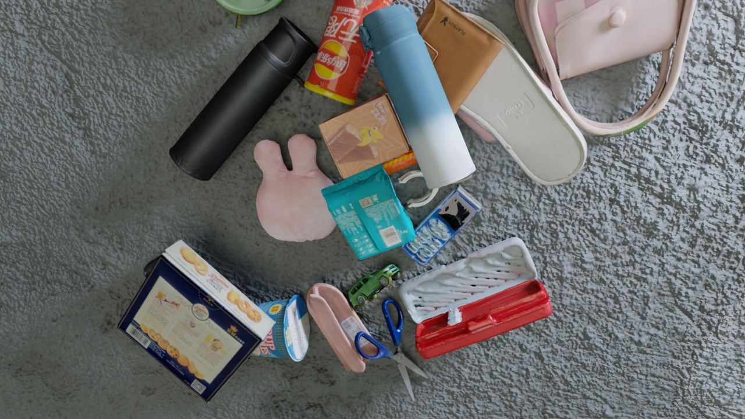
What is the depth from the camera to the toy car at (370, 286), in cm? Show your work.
Edge pixels: (350, 304), (395, 265)
Actual size parallel to the image plane ≈ 8.9 cm
Size in pixels = √((395 − 350)² + (304 − 265)²) = 60 px
Focal length ≈ 530 px
Distance = focal length × actual size ÷ size in pixels = 530 × 8.9 ÷ 60 = 78.6 cm
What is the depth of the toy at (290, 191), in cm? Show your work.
Edge pixels: (298, 133), (297, 242)
Actual size parallel to the image plane ≈ 15.5 cm
Size in pixels = √((298 − 297)² + (242 − 133)²) = 109 px
Distance = focal length × actual size ÷ size in pixels = 530 × 15.5 ÷ 109 = 75.4 cm
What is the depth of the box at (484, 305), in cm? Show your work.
Edge pixels: (415, 344), (549, 295)
Actual size parallel to the image plane ≈ 20.3 cm
Size in pixels = √((549 − 415)² + (344 − 295)²) = 143 px
Distance = focal length × actual size ÷ size in pixels = 530 × 20.3 ÷ 143 = 75.2 cm
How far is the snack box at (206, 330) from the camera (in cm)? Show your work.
Edge pixels: (146, 265), (250, 355)
Actual size parallel to the image plane ≈ 19.7 cm
Size in pixels = √((250 − 146)² + (355 − 265)²) = 138 px
Distance = focal length × actual size ÷ size in pixels = 530 × 19.7 ÷ 138 = 75.7 cm
